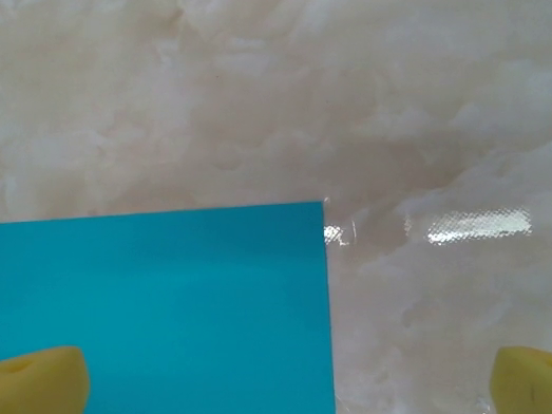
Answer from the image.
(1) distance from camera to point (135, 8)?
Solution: 16.2 cm.
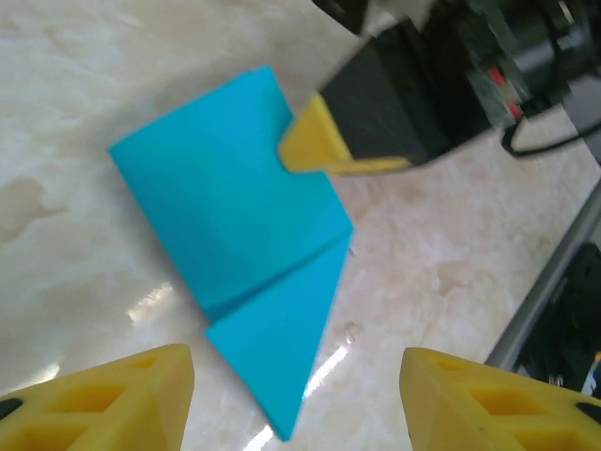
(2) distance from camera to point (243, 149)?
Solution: 18.6 cm.
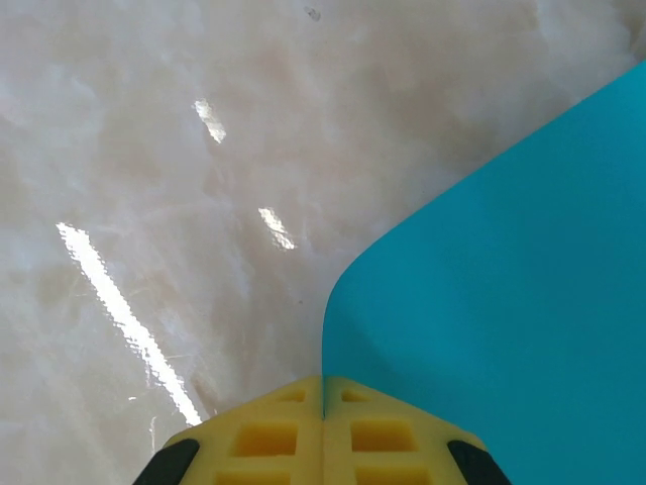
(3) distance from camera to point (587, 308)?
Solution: 12.3 cm.
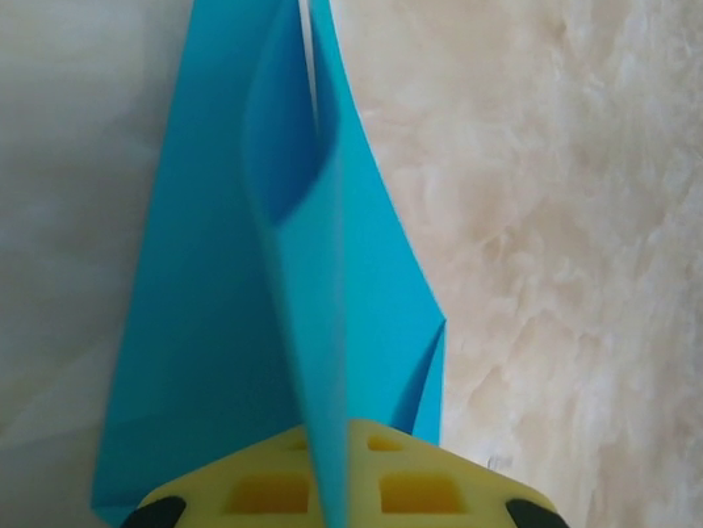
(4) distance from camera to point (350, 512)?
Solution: 6.2 cm.
